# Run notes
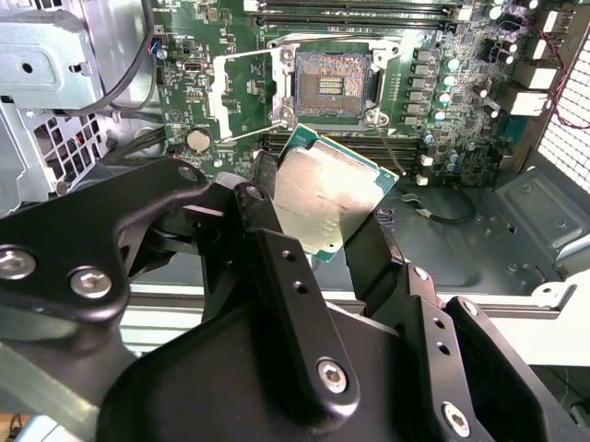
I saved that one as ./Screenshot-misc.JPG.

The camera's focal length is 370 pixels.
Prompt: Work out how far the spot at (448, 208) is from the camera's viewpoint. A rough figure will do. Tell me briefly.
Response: Somewhere near 0.32 meters.

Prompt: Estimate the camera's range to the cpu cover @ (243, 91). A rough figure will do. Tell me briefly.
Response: Close to 0.30 meters.

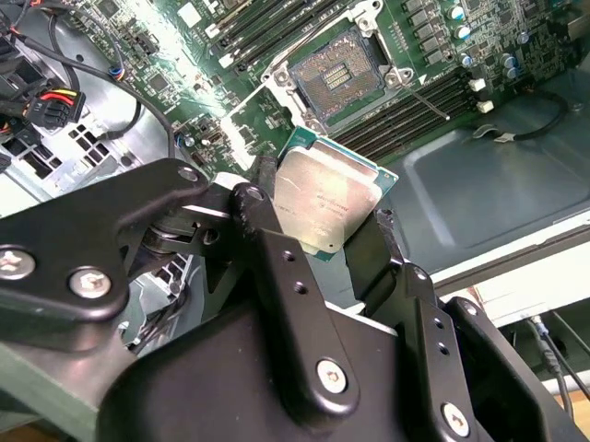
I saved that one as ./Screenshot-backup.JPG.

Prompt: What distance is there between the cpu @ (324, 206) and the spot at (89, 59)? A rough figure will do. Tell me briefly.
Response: They're about 0.26 meters apart.

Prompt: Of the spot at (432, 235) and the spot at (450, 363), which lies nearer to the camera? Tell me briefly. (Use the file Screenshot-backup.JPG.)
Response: It's the spot at (450, 363).

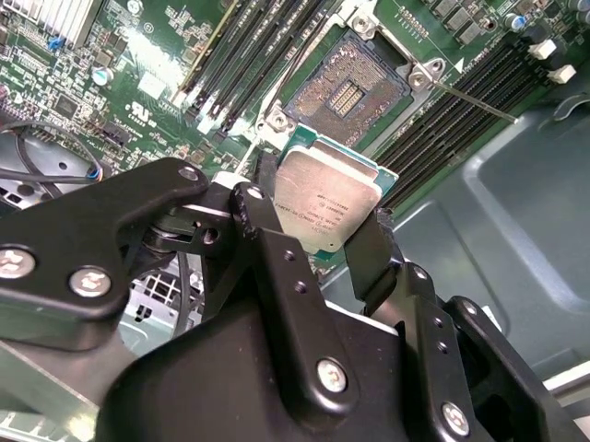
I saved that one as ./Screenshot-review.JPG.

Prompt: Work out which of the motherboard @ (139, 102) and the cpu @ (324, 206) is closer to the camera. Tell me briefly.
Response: That's the cpu.

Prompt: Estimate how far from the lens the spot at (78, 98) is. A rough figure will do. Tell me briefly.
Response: The spot at (78, 98) sits about 0.22 meters away.

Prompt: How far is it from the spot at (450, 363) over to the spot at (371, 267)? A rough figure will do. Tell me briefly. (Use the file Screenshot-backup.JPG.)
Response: 0.05 meters

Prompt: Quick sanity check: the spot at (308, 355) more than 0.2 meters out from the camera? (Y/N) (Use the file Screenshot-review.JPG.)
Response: N

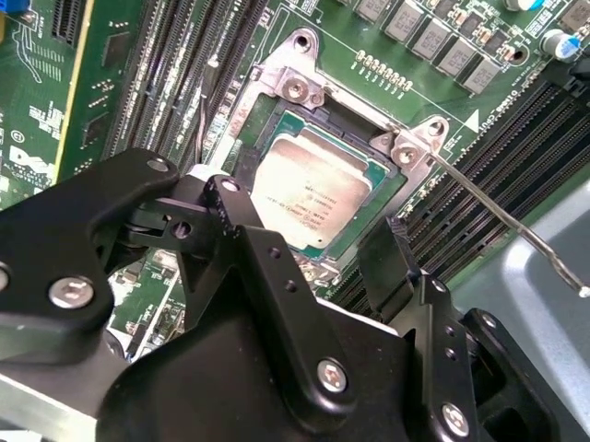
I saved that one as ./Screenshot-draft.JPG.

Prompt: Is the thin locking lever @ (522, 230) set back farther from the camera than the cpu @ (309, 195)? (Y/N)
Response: N

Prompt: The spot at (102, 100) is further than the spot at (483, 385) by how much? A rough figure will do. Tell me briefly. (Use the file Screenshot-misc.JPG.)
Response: The gap is 0.14 meters.

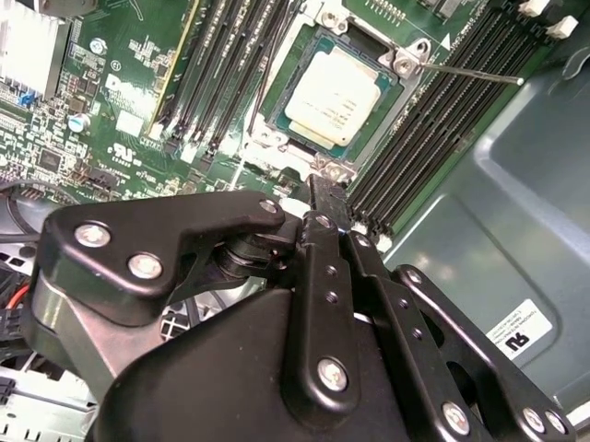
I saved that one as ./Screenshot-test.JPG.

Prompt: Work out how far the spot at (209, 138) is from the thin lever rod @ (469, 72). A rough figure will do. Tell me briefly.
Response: I get 0.14 meters.

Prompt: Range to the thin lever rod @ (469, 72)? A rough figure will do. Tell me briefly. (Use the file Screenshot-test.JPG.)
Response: The camera is 0.15 meters from the thin lever rod @ (469, 72).

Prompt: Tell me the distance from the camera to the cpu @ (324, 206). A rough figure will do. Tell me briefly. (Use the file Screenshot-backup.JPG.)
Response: It's about 0.15 meters away.

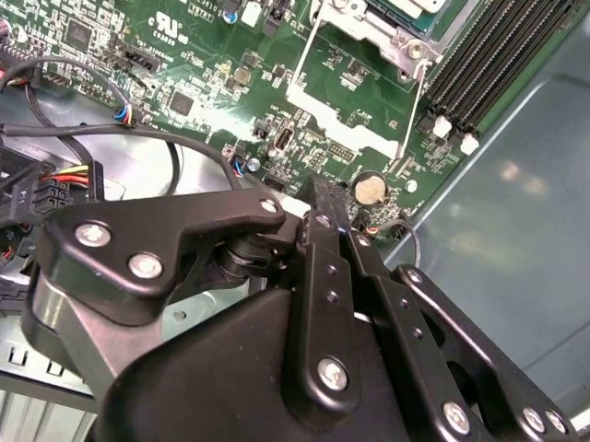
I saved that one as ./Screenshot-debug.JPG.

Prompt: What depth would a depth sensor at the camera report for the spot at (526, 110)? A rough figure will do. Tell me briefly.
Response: Looks like 0.20 meters.

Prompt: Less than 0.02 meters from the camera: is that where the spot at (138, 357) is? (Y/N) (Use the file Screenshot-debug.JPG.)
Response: N

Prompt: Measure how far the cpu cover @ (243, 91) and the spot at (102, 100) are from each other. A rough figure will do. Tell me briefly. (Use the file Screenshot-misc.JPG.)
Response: approx 0.11 meters

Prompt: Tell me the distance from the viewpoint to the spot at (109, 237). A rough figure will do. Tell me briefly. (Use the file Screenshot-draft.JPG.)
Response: 0.08 meters from the camera.

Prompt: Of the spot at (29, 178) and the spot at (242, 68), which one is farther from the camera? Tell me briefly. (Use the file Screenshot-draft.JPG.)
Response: It's the spot at (29, 178).

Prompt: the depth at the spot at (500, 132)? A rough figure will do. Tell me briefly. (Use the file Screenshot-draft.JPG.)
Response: It's roughly 0.13 meters from the lens.

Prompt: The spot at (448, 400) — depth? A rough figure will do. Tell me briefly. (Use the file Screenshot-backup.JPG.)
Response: Looks like 0.07 meters.

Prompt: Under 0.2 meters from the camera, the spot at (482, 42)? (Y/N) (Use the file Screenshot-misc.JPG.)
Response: N

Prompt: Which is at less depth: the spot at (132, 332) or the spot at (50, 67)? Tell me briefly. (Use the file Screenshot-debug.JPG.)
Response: The spot at (132, 332) is closer to the camera.

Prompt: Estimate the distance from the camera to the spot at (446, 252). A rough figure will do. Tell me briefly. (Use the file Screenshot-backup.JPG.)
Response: Roughly 0.22 meters from the viewpoint.

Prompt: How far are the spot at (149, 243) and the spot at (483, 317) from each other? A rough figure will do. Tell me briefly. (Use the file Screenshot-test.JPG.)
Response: Close to 0.15 meters.

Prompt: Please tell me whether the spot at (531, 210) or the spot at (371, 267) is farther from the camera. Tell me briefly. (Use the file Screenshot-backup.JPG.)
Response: The spot at (531, 210).

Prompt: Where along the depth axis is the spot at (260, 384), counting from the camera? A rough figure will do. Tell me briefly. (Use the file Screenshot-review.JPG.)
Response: That's 0.06 meters.

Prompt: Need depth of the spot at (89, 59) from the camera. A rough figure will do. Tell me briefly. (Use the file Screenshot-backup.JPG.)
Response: Its depth is about 0.29 meters.

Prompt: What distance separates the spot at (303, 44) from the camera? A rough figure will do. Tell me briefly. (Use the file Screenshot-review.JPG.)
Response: Estimated at 0.20 meters.

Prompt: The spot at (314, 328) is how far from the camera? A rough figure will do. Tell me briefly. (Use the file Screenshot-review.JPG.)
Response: It's roughly 0.07 meters from the lens.

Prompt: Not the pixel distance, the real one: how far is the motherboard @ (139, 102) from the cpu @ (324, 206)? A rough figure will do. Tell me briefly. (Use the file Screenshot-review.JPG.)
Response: Best guess: 0.15 meters.

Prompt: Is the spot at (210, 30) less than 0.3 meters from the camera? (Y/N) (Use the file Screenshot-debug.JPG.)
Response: Y

